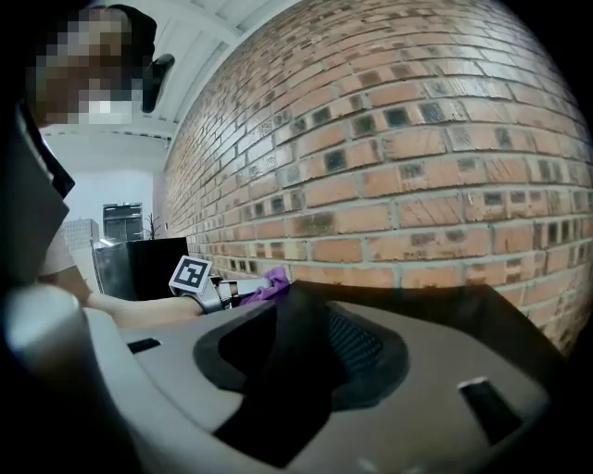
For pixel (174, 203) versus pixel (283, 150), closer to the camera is pixel (283, 150).
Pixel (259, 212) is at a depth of 403 mm.
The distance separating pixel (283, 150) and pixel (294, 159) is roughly 50 mm.
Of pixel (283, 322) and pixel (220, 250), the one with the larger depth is pixel (220, 250).
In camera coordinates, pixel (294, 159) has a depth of 318 mm.
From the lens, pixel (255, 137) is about 387 mm away.
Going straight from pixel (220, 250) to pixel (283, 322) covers 528 mm.
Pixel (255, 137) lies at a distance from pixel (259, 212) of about 248 mm.
